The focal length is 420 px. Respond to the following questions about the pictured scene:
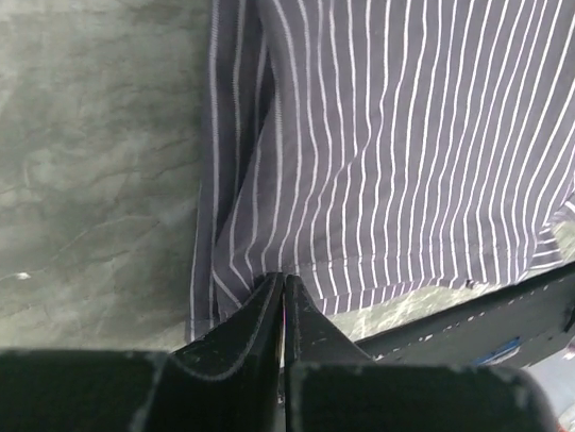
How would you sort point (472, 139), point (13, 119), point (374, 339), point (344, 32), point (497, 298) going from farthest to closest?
point (497, 298) → point (374, 339) → point (472, 139) → point (344, 32) → point (13, 119)

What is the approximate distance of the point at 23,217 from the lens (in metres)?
0.10

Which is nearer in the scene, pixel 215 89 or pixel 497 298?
pixel 215 89

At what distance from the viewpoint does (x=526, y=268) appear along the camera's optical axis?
0.22 metres

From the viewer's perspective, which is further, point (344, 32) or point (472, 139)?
point (472, 139)

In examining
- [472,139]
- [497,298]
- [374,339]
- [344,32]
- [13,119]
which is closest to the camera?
[13,119]

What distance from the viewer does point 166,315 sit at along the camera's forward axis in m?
0.14

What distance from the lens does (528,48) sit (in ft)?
0.49

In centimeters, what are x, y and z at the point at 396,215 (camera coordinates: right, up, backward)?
(4.3, 0.0, -16.2)

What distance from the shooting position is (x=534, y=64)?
154mm

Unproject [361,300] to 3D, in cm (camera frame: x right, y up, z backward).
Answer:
(3.1, -3.6, -17.3)

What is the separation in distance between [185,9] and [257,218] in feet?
0.20

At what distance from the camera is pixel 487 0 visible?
0.427 feet

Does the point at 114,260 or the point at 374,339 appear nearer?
the point at 114,260

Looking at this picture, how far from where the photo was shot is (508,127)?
0.17 meters

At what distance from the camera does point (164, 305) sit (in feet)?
0.45

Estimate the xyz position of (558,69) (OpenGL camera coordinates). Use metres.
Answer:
(0.105, 0.057, -0.159)

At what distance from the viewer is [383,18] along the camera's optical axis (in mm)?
116

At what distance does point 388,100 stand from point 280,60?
0.141 ft

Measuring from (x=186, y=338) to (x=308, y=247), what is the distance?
5.6 cm

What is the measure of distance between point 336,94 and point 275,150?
0.080 feet

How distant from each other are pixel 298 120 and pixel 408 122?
45 mm

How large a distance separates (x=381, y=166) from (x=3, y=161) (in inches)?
4.27
